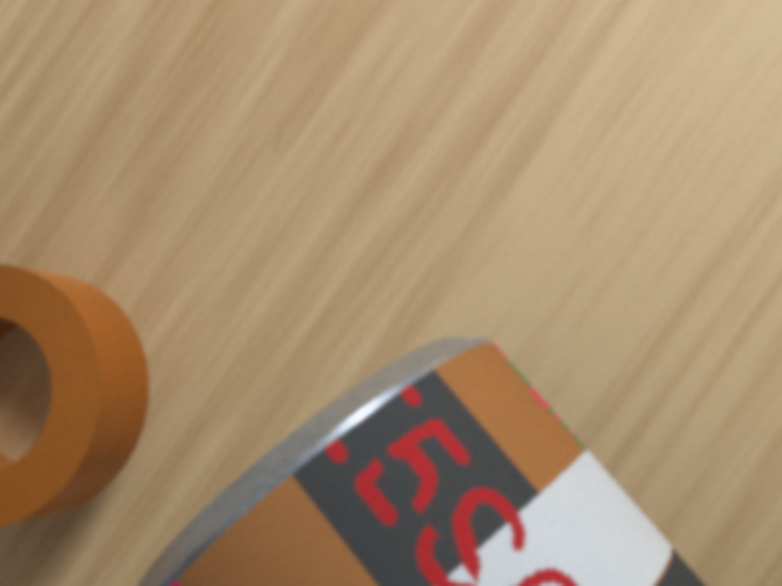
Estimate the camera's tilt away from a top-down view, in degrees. 16
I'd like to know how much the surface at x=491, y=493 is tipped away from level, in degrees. 45
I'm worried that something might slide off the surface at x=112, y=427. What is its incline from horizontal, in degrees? 90
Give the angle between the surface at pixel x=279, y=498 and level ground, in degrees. 11
